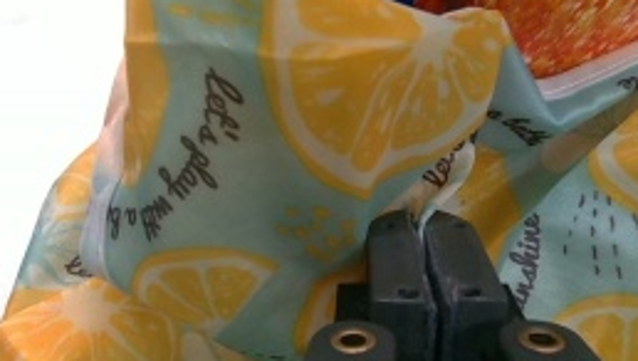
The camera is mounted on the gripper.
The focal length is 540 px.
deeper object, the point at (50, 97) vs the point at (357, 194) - The point at (50, 97)
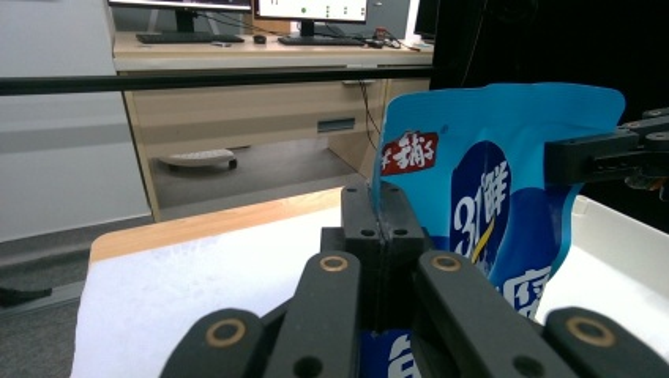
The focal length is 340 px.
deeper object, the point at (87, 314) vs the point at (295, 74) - The point at (295, 74)
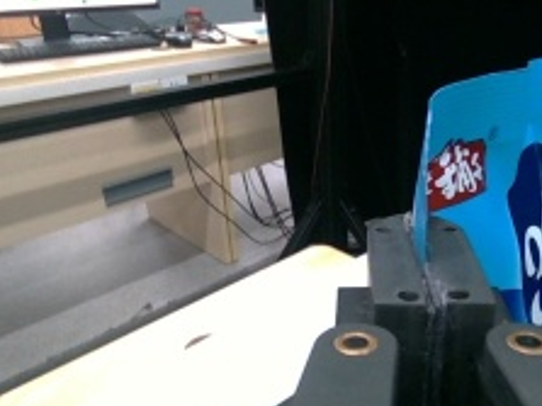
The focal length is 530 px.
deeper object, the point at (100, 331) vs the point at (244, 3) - The point at (244, 3)
